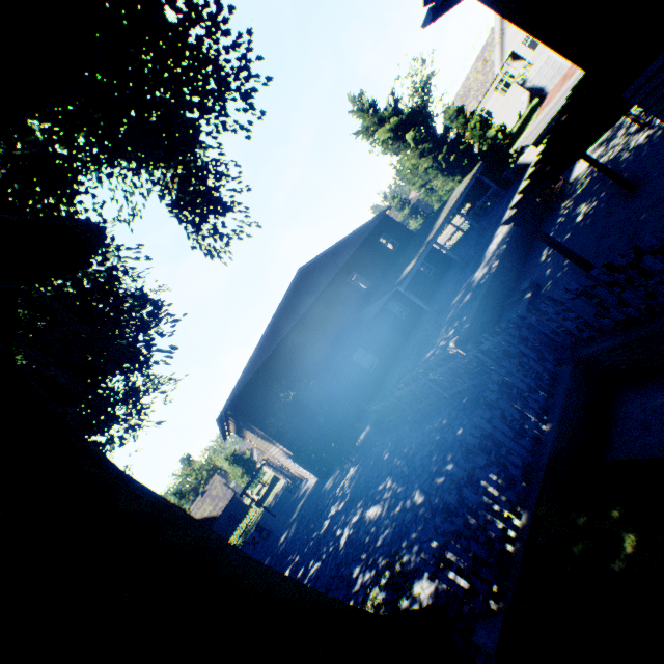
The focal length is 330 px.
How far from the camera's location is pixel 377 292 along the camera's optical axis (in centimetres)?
2328

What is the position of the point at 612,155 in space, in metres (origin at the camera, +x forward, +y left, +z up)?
(14.20, -12.00, 7.56)

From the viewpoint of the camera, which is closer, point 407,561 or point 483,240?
point 407,561

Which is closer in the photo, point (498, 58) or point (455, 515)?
point (455, 515)

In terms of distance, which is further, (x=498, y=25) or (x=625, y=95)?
(x=498, y=25)

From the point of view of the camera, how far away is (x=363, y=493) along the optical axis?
12.1 m

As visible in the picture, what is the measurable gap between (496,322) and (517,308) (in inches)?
36.7

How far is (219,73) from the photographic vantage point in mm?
10539

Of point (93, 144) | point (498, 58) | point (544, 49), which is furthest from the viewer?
point (498, 58)

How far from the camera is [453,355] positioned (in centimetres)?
880

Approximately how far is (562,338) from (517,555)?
405 cm

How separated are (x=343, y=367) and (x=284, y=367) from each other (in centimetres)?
385

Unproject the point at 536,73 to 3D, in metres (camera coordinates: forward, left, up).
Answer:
(40.72, -25.13, 31.75)

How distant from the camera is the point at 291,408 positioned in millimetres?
15250

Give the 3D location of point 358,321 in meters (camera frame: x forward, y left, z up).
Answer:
(23.41, -1.87, 0.77)

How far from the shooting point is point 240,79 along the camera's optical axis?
34.6ft

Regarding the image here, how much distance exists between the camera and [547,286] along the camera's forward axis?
11844 millimetres

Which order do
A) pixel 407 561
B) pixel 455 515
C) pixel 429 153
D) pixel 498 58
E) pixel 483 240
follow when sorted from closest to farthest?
pixel 455 515
pixel 407 561
pixel 483 240
pixel 429 153
pixel 498 58

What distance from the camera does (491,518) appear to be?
5758 millimetres

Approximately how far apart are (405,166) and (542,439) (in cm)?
2794

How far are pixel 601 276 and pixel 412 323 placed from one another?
1931 cm

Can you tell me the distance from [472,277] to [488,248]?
255 centimetres

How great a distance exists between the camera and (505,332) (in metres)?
7.20
